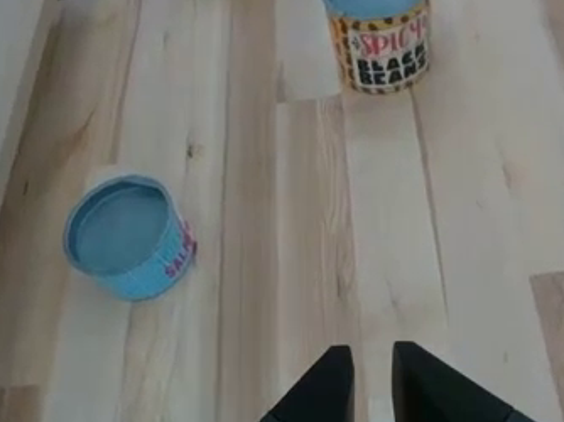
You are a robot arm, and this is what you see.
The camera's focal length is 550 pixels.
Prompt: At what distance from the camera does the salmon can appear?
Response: roughly 30.7 centimeters

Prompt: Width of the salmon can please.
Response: roughly 7.4 centimeters

